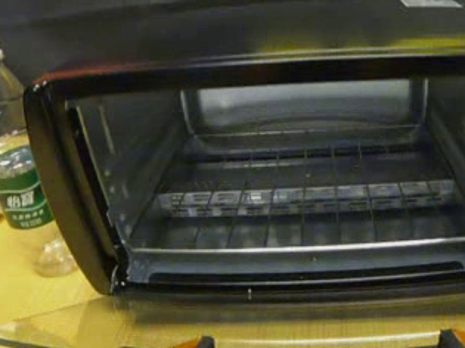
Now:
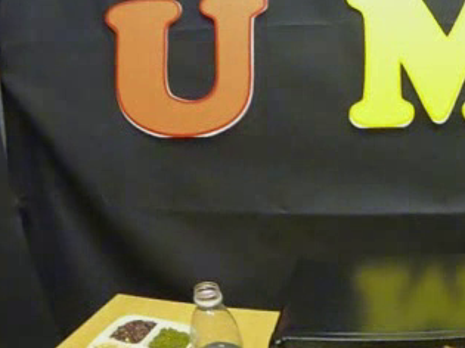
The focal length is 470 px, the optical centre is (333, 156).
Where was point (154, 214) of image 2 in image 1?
[12, 38]
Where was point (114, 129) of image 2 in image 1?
out of view
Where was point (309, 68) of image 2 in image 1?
out of view
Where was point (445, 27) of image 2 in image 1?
out of view
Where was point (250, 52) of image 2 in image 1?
out of view
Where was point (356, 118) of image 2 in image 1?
out of view
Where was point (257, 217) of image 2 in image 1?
[125, 20]
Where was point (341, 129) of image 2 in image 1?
out of view
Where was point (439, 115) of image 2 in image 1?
out of view
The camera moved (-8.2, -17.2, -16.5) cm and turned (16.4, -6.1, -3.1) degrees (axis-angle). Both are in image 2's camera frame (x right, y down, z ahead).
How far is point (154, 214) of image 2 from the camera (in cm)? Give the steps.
Same point in image 1: (12, 38)
Lens distortion: too large to triangulate
Depth by eye ≈ 82.0 cm
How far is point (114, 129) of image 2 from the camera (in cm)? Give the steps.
Same point in image 1: out of view, so can't triangulate
Depth by eye ≈ 79.6 cm
